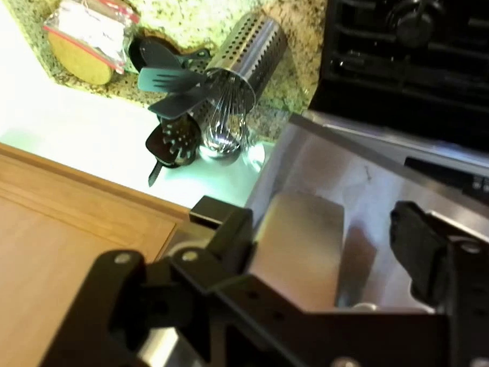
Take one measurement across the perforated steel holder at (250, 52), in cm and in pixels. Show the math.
Actual size ≈ 11.3 cm
Edges: (225, 41), (271, 74)
Apparent size = √((271 - 225)² + (74 - 41)²) = 57 px
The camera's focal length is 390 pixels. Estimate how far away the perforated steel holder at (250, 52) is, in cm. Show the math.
Depth = focal length · actual size / apparent size = 390 · 11.3 / 57 = 77.3 cm
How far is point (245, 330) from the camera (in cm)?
8.5
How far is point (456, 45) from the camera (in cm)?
70.4
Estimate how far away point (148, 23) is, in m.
0.97
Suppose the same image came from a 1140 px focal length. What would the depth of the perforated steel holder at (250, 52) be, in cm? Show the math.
Depth = focal length · actual size / apparent size = 1140 · 11.3 / 57 = 226.0 cm
